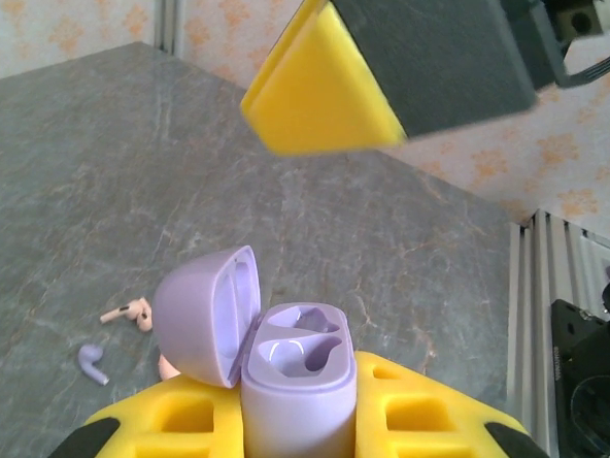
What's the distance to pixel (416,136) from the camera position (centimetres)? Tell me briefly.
In this image, the depth of pixel (416,136) is roughly 9.7 cm.

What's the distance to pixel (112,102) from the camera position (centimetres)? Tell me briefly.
In this image, the depth of pixel (112,102) is roughly 55.4 cm.

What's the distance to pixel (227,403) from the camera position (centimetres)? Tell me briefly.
In this image, the depth of pixel (227,403) is roughly 6.7 cm.

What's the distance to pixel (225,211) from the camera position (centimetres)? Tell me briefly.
In this image, the depth of pixel (225,211) is roughly 45.4 cm.

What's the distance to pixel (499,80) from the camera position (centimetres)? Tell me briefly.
In this image, the depth of pixel (499,80) is roughly 9.5 cm.

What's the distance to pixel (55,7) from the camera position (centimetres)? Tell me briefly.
In this image, the depth of pixel (55,7) is roughly 55.4 cm.

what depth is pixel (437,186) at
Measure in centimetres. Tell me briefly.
Pixel (437,186) is at a depth of 62.6 cm.

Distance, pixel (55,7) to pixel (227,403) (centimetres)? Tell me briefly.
The distance separating pixel (55,7) and pixel (227,403) is roughly 68.4 cm.

